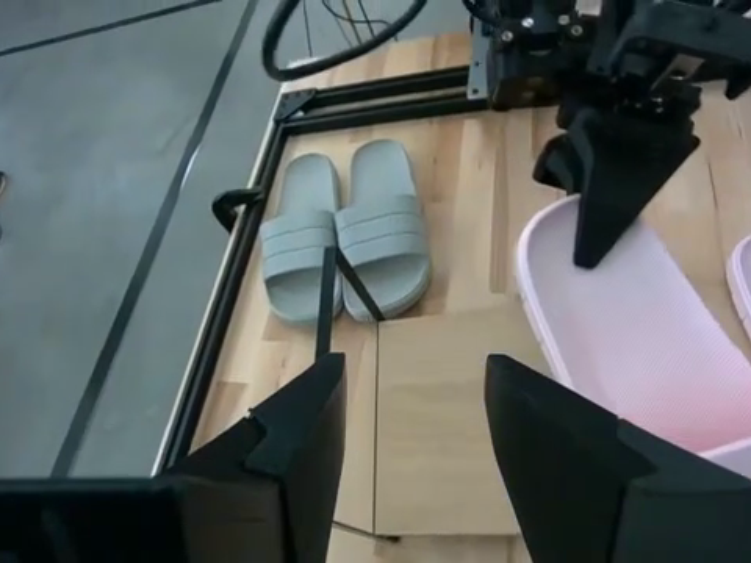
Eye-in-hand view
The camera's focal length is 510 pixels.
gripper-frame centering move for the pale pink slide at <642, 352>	12.2 cm to the right, 6.0 cm down
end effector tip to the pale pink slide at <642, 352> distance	18.5 cm
